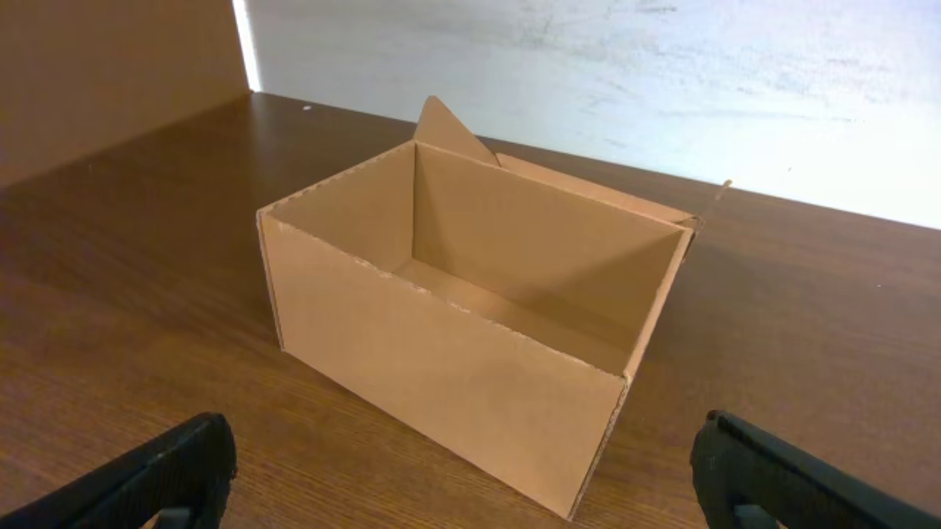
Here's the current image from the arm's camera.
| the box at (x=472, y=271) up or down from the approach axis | Down. |
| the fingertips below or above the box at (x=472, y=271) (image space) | Below. |
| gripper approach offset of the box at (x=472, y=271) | 9.9 inches. |
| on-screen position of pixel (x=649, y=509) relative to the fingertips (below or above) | Below. |
